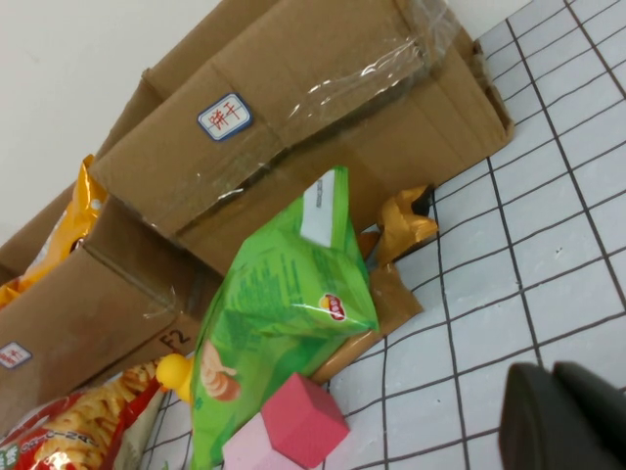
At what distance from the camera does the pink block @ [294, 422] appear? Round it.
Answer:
Around 36 cm.
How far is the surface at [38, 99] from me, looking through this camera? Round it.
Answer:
I'd estimate 65 cm.
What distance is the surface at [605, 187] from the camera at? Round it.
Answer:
37 cm.
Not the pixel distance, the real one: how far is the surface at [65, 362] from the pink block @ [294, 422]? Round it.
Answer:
It's about 27 cm.
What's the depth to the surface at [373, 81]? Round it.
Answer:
40 cm or so.
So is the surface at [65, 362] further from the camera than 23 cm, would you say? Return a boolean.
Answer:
true
